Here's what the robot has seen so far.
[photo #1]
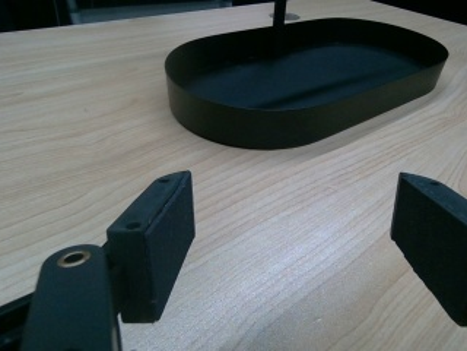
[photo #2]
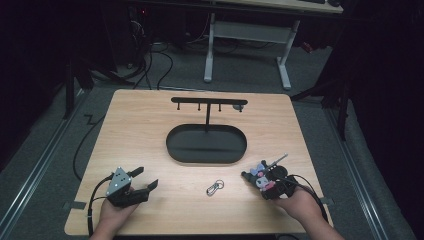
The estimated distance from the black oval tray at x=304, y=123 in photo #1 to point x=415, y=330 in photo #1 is 14 centimetres.
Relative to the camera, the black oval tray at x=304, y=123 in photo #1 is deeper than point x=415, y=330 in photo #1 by 9 centimetres.
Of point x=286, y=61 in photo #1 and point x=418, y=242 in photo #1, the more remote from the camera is point x=286, y=61 in photo #1.
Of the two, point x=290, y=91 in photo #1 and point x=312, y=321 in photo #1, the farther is point x=290, y=91 in photo #1.
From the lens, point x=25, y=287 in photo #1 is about 15 centimetres away.
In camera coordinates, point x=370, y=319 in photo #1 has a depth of 13 centimetres.
